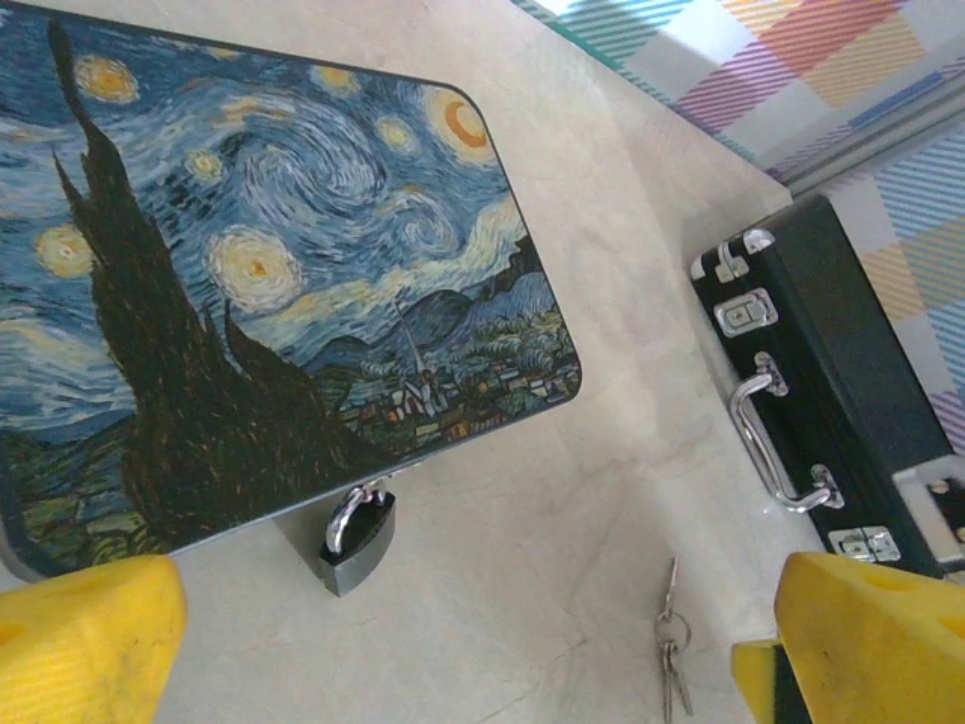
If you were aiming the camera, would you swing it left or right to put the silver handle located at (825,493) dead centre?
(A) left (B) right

B

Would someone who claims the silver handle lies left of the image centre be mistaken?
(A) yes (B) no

A

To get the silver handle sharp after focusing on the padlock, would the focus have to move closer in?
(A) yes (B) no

B

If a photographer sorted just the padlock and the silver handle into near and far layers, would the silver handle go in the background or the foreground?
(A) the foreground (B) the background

B

